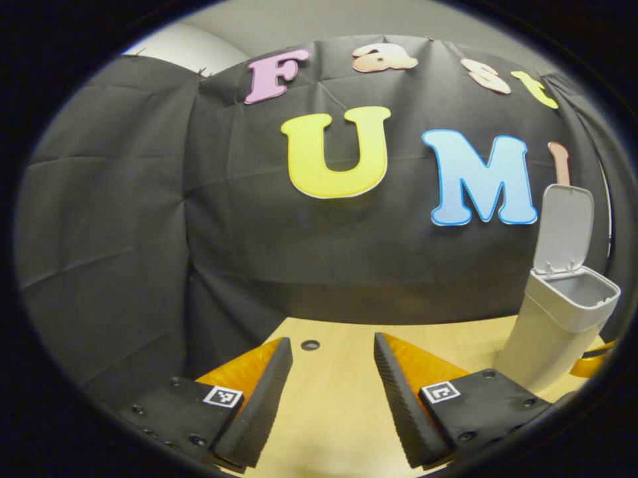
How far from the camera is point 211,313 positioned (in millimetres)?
845

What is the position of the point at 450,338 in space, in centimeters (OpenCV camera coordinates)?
(39.1, 33.9, 48.0)

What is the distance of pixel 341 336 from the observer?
58.7 cm

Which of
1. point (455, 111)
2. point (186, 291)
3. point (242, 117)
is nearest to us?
point (455, 111)

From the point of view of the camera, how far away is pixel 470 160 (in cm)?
46.3

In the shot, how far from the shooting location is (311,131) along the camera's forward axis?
58.5 centimetres

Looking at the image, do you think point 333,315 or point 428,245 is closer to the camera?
point 428,245

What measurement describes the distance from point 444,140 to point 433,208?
0.239m

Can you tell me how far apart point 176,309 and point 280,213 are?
2.098ft

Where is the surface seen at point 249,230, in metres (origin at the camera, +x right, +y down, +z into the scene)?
(-0.239, -0.033, 0.704)

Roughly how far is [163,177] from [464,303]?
1.222 metres

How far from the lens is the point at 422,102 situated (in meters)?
0.473

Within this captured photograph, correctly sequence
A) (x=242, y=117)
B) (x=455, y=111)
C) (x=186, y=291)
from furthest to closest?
(x=186, y=291), (x=242, y=117), (x=455, y=111)

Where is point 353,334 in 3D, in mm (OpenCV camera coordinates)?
(103, 335, 592)

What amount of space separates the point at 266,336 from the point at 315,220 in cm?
57.3

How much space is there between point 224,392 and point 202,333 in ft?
3.436

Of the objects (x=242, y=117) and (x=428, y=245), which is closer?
(x=428, y=245)

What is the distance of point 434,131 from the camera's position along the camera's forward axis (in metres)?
0.482

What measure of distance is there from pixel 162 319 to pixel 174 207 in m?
0.524

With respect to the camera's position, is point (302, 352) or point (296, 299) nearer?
point (302, 352)

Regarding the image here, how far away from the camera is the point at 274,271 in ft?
2.301

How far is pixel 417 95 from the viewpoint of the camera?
0.471 m

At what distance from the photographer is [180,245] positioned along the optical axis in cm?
76.6
